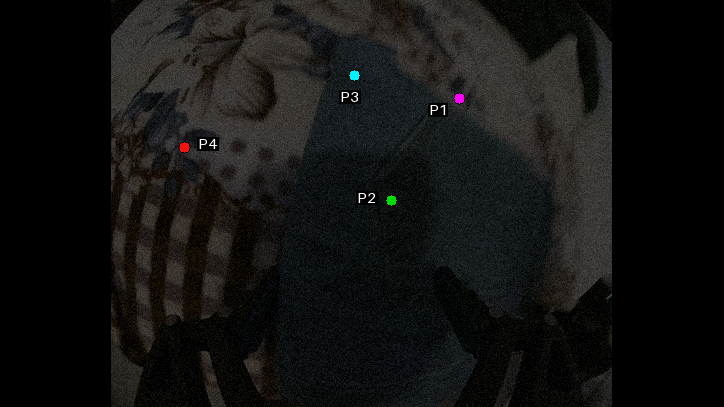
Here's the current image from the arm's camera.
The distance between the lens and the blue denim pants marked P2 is 0.138 m.
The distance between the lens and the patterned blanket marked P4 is 0.105 m.
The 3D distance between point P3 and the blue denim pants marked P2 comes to 0.102 m.
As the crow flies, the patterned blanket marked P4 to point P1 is 0.267 m.
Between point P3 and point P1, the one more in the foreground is point P3.
